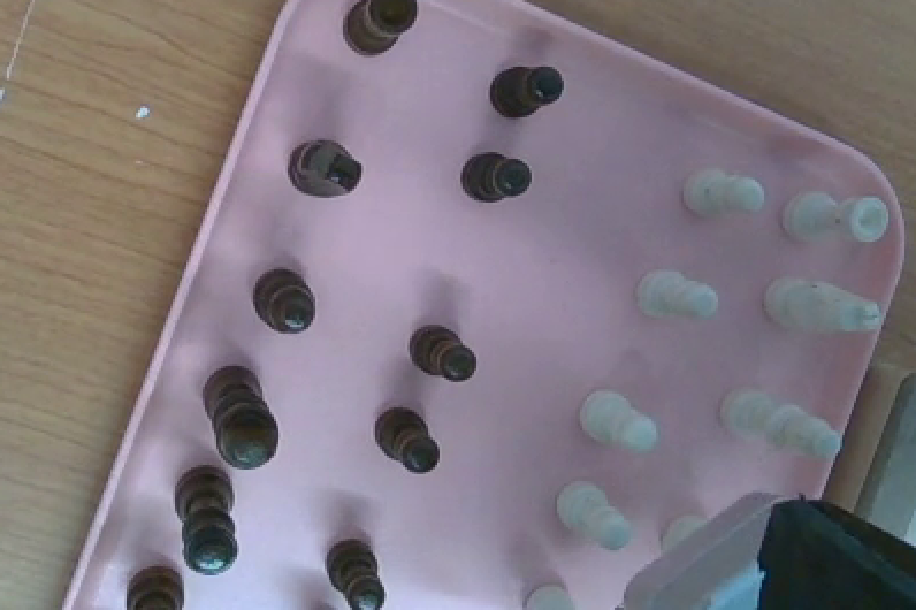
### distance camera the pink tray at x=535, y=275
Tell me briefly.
Roughly 28.5 centimeters.

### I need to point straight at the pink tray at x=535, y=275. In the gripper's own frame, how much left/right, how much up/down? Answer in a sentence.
You'd move 6.0 centimeters to the right and 6.1 centimeters down.

